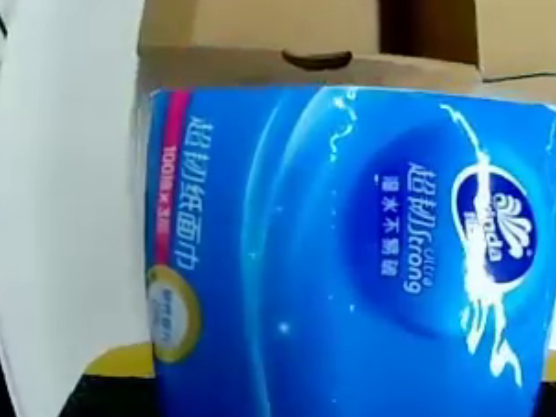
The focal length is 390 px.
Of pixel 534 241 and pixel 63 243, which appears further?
pixel 63 243

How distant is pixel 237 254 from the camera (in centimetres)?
6.7

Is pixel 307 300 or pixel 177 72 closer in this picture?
pixel 307 300

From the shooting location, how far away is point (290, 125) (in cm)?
6.7

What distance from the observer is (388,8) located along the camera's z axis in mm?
236

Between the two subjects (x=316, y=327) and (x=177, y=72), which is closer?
(x=316, y=327)

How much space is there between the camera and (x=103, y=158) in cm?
23.6

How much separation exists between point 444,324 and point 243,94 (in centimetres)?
5.5

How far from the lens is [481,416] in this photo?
2.39 inches

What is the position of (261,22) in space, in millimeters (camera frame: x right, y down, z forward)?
(-13, -120, 233)

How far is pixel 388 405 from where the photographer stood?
6.2 cm

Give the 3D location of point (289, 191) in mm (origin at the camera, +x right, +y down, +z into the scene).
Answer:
(2, -3, 66)

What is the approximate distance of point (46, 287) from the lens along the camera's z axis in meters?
0.23

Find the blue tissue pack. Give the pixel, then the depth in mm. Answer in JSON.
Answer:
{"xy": [355, 315], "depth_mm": 63}

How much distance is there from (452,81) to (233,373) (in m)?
0.15

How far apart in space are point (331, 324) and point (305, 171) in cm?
2.7

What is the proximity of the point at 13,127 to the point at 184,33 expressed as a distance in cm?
14.7

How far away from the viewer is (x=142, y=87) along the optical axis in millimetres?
236
